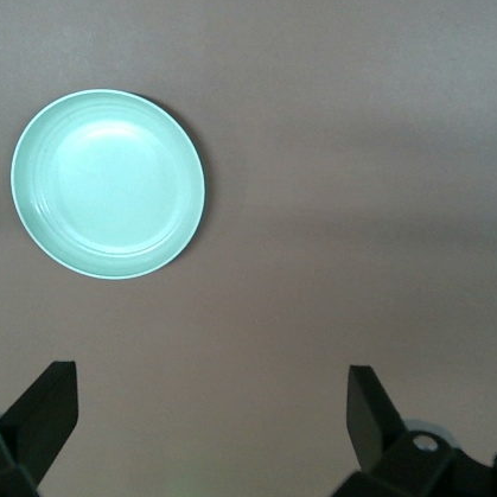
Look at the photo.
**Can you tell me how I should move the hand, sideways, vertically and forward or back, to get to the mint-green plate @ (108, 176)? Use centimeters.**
13.2 centimeters to the left, 7.7 centimeters up and 33.2 centimeters forward, gripper frame.

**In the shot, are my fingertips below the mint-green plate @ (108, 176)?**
Yes.

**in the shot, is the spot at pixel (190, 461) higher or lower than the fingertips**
The spot at pixel (190, 461) is lower in the shot.

